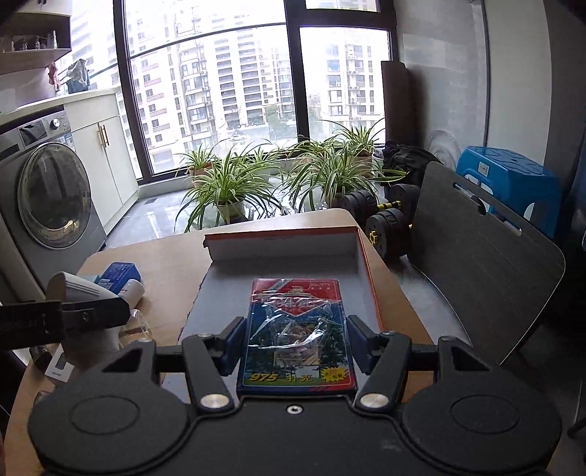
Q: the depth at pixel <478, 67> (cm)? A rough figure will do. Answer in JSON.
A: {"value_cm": 78}
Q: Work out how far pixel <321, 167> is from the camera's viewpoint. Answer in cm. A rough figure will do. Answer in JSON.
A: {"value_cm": 114}
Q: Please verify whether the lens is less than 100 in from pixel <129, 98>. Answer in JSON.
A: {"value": true}
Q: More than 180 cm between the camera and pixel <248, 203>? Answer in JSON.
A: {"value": false}
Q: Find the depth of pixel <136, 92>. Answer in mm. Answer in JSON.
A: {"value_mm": 1437}
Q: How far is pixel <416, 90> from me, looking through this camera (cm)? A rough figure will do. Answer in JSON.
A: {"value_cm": 136}
